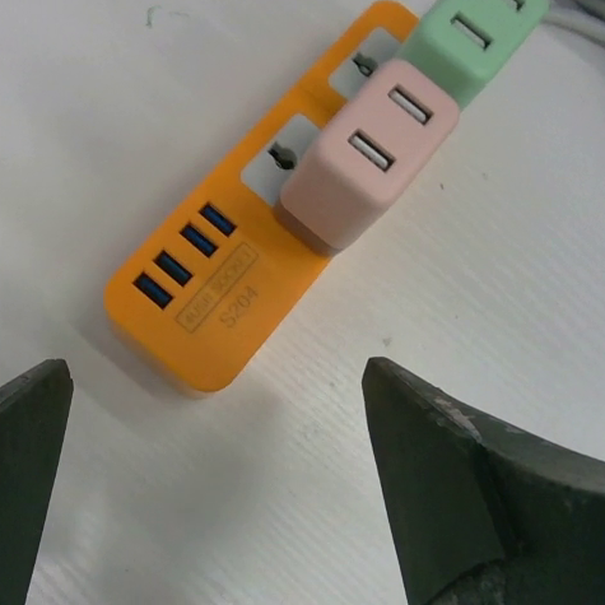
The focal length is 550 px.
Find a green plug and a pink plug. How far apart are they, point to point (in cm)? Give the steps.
Green plug: at (475, 26), depth ≈ 14.9 cm
Pink plug: at (371, 152), depth ≈ 13.8 cm
Gap in the image plane ≈ 4.9 cm
Depth gap = 14.9 - 13.8 = 1.1 cm
Straight-line distance = √(gap in the image plane² + depth gap²) = √(4.9² + 1.1²) = 5.0 cm
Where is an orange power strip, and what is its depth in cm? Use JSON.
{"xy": [205, 289], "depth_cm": 16.9}
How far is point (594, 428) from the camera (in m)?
0.212
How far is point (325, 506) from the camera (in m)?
0.191
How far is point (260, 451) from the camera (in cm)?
19.2
